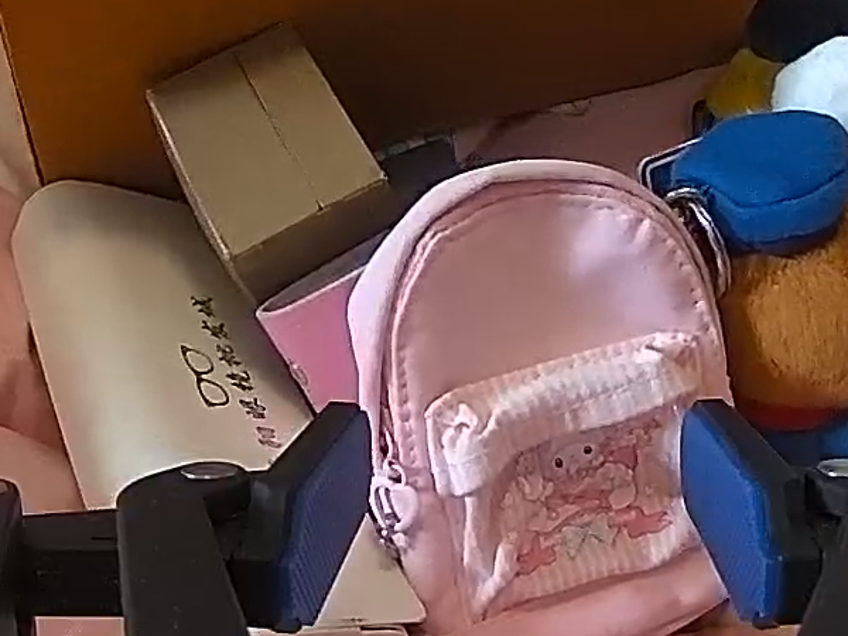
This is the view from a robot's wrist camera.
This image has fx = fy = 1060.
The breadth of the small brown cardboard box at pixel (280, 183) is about 44 millimetres.
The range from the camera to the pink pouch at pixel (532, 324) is 233 millimetres.
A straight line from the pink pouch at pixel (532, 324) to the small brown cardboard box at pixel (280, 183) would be 69 millimetres long.
